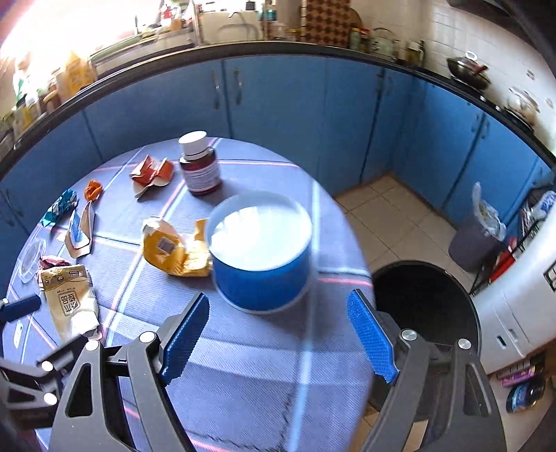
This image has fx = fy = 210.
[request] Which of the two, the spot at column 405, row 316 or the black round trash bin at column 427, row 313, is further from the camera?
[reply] The spot at column 405, row 316.
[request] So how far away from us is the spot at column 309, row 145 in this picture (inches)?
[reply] 30.4 in.
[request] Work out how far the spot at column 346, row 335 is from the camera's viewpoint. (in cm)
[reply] 13.8 cm.
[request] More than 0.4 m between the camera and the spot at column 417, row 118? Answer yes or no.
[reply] Yes.
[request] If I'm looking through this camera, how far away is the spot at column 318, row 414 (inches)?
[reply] 4.0 in.
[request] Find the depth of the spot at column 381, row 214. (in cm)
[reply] 107.6 cm.
